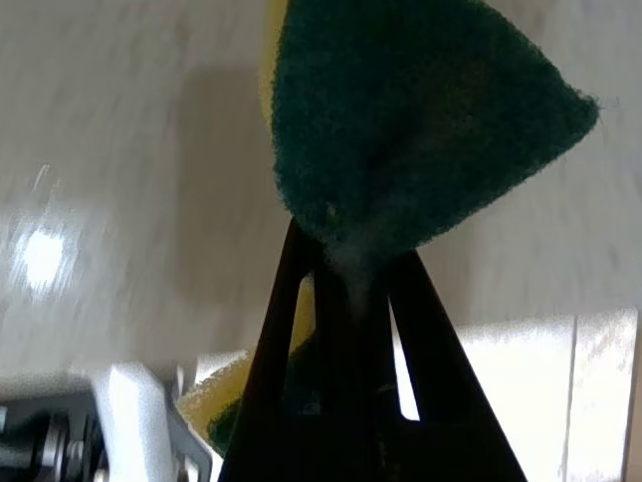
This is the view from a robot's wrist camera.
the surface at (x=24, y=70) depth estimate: 14 centimeters
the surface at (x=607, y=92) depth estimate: 16 centimeters
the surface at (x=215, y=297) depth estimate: 16 centimeters
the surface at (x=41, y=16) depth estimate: 14 centimeters
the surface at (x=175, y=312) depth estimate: 16 centimeters
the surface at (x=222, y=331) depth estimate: 16 centimeters
